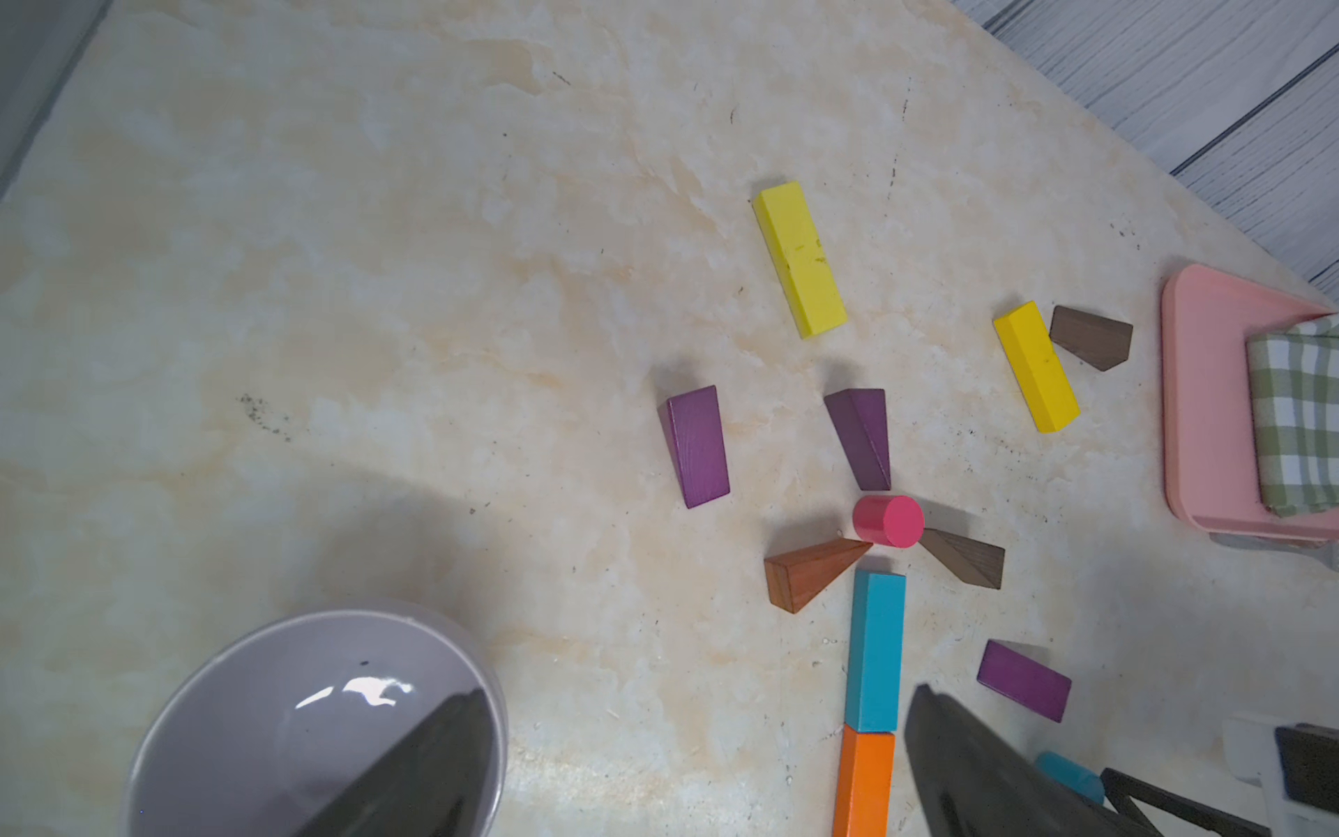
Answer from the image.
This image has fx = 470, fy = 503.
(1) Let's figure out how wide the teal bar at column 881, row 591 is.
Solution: Just about 32 millimeters.
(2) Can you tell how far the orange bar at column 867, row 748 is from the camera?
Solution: That's 285 millimeters.
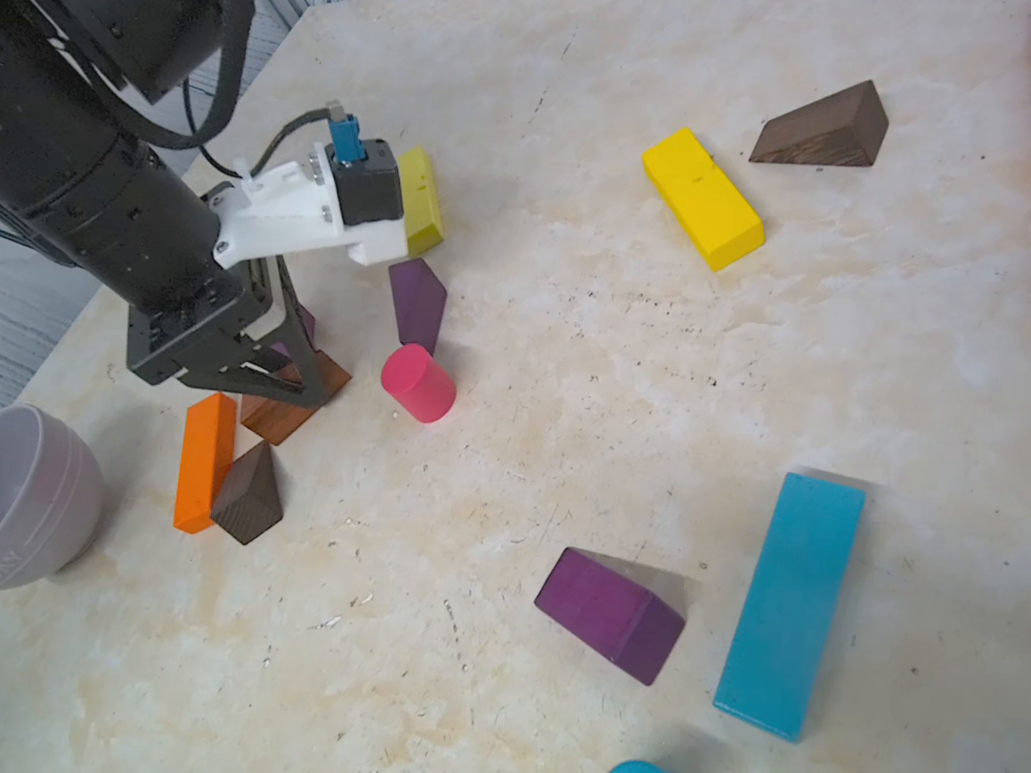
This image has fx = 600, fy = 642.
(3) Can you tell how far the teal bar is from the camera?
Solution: That's 211 millimeters.
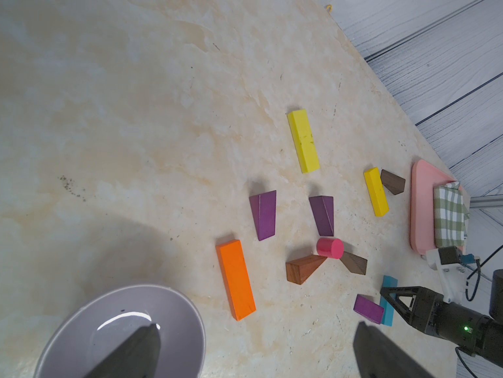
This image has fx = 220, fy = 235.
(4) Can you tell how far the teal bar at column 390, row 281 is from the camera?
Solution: That's 450 millimeters.
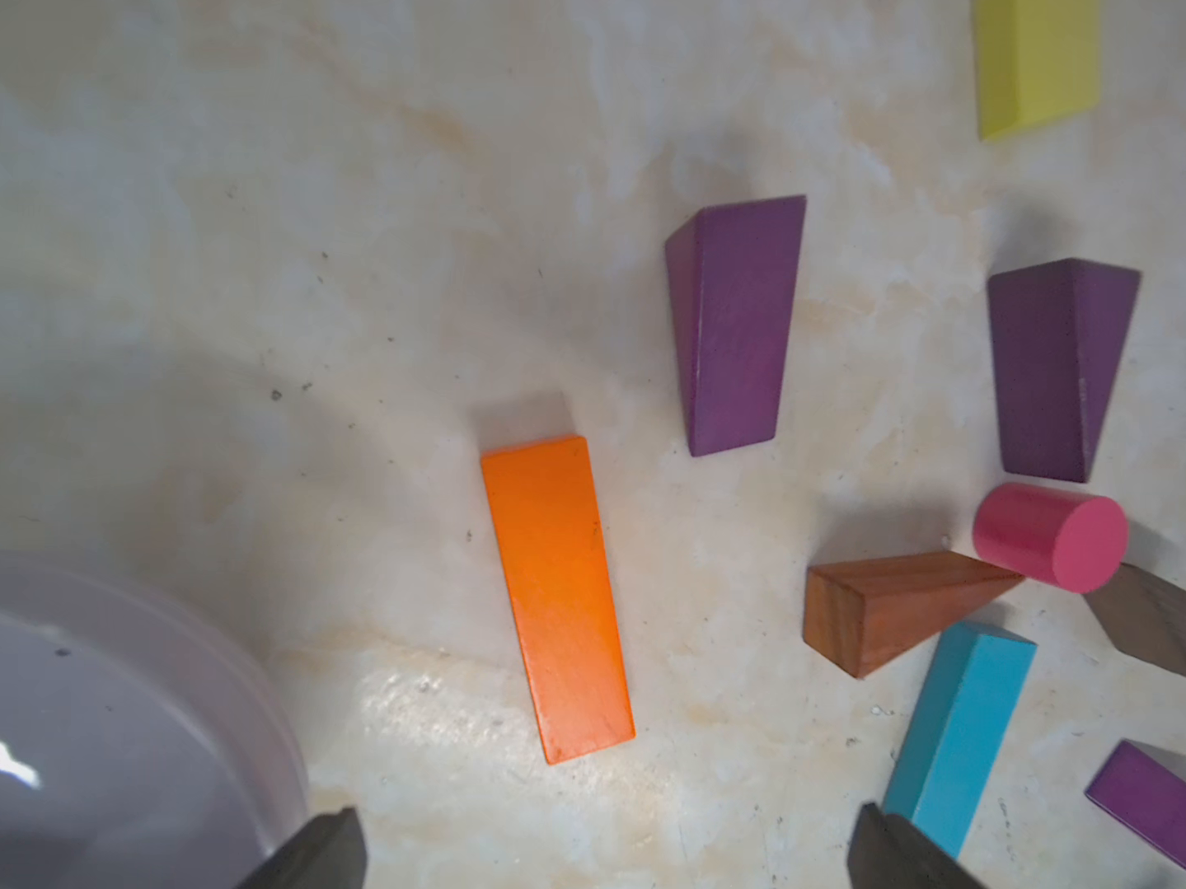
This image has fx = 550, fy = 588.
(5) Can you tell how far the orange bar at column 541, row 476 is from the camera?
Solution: That's 150 millimeters.
